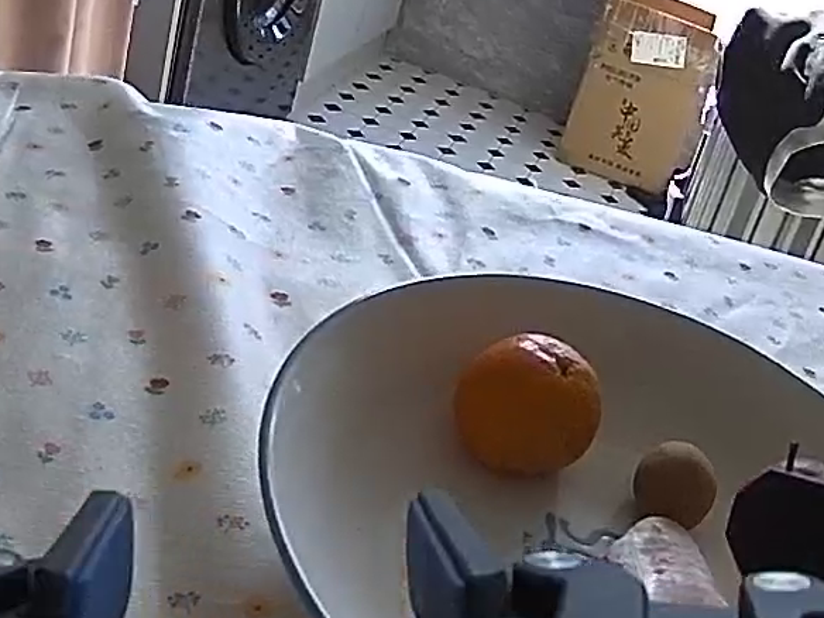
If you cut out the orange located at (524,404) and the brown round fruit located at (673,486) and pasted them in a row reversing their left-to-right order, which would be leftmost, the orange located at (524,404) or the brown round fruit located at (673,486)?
the brown round fruit
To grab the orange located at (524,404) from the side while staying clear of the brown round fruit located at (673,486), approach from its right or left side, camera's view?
left
